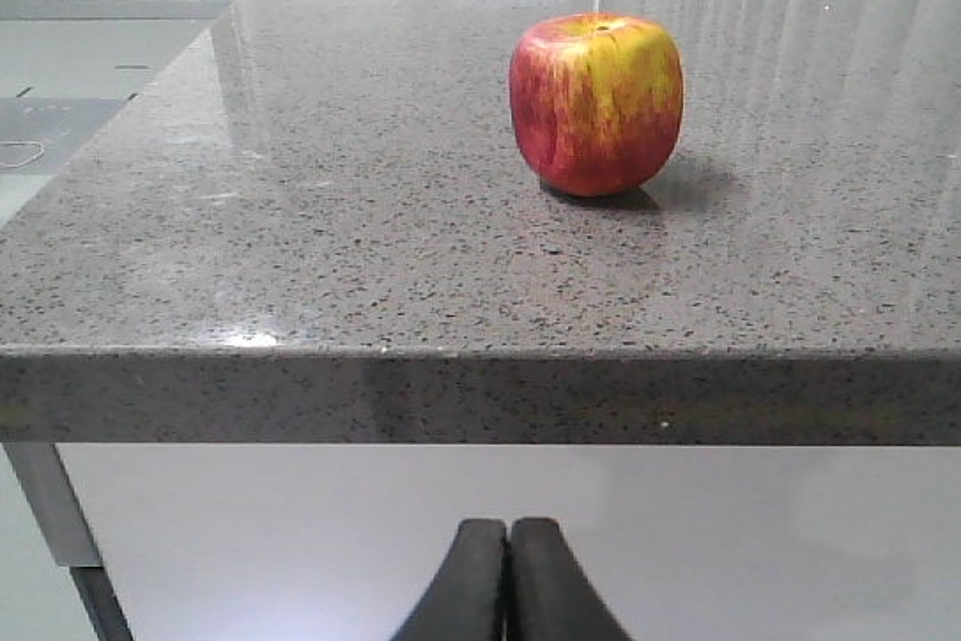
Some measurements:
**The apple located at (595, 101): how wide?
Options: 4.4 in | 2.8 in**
2.8 in

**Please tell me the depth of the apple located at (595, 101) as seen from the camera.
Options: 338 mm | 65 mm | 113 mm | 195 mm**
338 mm

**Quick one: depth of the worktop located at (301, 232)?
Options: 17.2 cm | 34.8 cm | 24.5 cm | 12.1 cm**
34.8 cm

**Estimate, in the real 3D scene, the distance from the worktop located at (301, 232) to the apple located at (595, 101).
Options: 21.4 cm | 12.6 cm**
12.6 cm

